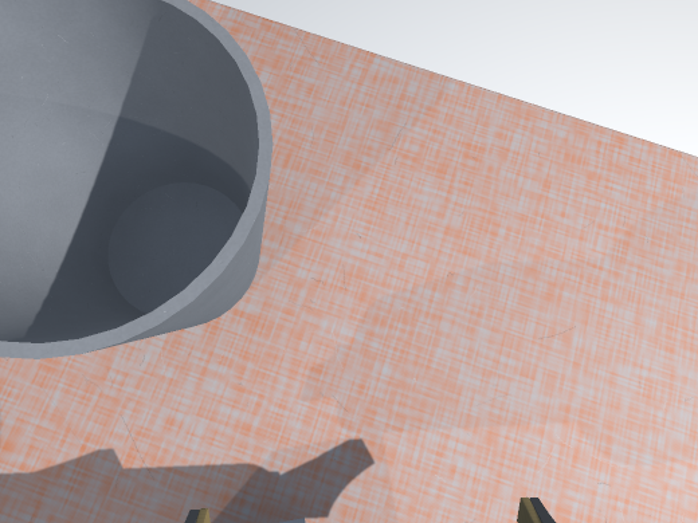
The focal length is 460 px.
Checking: how far is the cup at pixel (79, 168) from my camera right now?
Answer: 154 mm
I'd like the distance from the camera to the point at (559, 274).
Answer: 195 mm
For this image, determine the depth of the point at (453, 217).
Answer: 198 mm
What's the depth of the point at (306, 366) in this frame?
Answer: 180 mm
Between the point at (556, 345) and the point at (81, 498), which is nearer the lens?
Answer: the point at (81, 498)
